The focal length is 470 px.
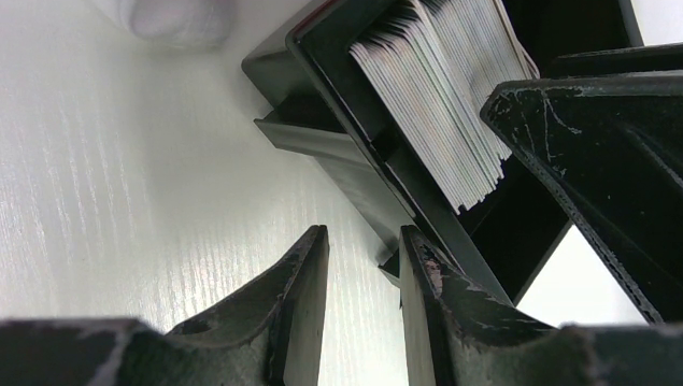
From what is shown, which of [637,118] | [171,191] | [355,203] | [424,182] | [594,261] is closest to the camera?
[637,118]

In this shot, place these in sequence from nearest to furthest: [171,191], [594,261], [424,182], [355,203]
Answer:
[424,182] → [171,191] → [355,203] → [594,261]

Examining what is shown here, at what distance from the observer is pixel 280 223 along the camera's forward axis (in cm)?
18.6

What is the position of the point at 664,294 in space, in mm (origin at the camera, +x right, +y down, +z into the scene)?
(67, 21, 92)

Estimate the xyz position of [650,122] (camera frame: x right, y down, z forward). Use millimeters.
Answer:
(62, -14, 89)

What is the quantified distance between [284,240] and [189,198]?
0.04 meters

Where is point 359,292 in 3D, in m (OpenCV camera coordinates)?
(0.009, 0.045, 0.212)

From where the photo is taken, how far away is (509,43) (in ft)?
0.43

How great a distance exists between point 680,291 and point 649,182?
0.077 feet

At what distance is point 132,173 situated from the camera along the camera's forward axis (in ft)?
0.51

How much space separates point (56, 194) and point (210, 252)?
0.05 metres

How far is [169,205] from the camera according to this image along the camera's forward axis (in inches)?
6.43

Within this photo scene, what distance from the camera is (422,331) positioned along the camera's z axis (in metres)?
0.08

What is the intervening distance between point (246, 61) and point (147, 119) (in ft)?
0.12

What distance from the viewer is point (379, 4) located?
3.91 inches

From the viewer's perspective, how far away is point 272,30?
0.17 metres

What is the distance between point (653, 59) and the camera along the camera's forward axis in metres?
0.11

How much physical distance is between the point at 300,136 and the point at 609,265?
0.09 meters

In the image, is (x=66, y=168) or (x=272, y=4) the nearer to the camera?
(x=66, y=168)

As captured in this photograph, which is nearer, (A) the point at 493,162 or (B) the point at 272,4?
(A) the point at 493,162

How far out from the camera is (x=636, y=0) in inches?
11.15

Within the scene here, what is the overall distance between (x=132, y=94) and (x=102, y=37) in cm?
1.9

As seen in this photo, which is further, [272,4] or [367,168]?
[272,4]
